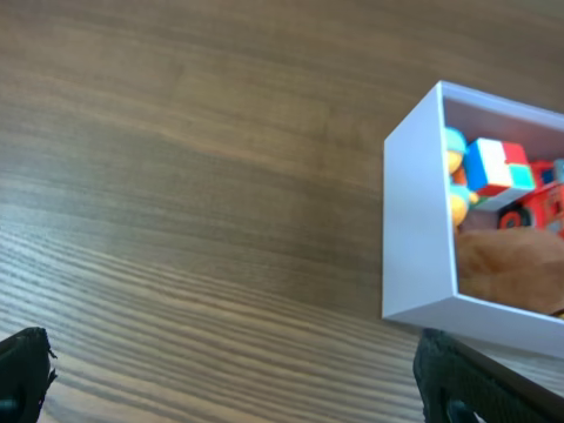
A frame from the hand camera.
Q1. The gripper needs to line up with the brown plush toy; what side-to-side move does that take?
A1. Right: 8.6 inches

Q2. How far does the arm still need to advance before the fingertips are even with the brown plush toy?
A2. 6.6 inches

